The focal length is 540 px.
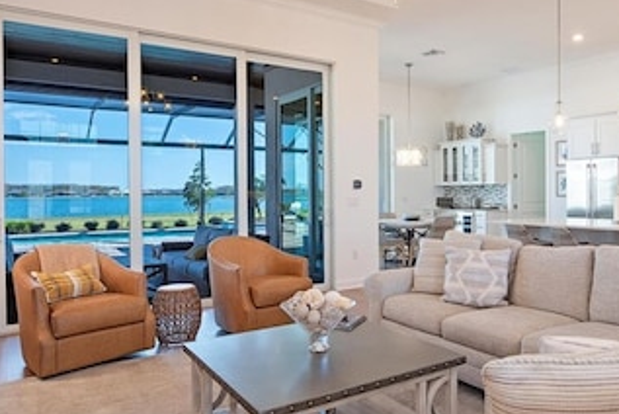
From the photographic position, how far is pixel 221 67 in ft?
18.4

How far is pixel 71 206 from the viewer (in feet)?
16.3

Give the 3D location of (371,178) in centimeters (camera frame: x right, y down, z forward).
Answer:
(78, -34, 635)

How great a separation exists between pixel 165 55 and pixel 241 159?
122 cm

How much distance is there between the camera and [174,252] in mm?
5578

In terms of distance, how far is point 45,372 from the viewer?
3602 mm

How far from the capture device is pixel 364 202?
6300 mm

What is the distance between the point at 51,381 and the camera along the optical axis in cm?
358

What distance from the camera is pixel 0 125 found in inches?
184

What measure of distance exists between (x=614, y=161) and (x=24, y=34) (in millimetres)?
6848

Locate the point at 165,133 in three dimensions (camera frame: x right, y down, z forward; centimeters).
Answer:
(-134, -71, 534)

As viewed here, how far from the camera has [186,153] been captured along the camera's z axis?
5.47 meters

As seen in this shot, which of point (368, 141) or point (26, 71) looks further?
point (368, 141)

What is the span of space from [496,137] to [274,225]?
4975 mm

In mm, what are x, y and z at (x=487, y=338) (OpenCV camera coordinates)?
(955, 700, 2761)

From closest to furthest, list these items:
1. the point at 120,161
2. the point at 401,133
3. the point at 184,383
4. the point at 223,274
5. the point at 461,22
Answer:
the point at 184,383, the point at 223,274, the point at 120,161, the point at 461,22, the point at 401,133

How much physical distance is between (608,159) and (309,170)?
414 cm

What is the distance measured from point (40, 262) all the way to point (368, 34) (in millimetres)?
4151

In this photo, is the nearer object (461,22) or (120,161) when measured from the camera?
(120,161)

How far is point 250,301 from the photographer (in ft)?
13.6

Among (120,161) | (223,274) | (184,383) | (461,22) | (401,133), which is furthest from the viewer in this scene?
(401,133)

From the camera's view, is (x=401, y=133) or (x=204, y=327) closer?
(x=204, y=327)

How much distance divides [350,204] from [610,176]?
12.1 feet
